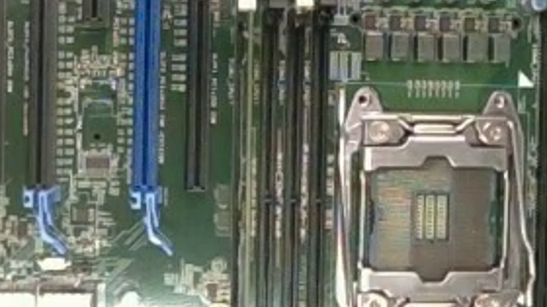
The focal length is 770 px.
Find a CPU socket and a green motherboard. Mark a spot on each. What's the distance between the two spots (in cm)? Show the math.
CPU socket: pixel (430, 182), depth: about 31.2 cm
Green motherboard: pixel (57, 300), depth: about 30.3 cm
Offset across the image: about 15.6 cm
Depth offset = 31.2 - 30.3 = 0.9 cm
Distance = sqrt(offset across the image^2 + depth offset^2) = sqrt(15.6^2 + 0.9^2) = 15.6 cm
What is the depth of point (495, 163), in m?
0.308
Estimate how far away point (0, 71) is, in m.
0.305
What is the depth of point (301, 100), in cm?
31.1
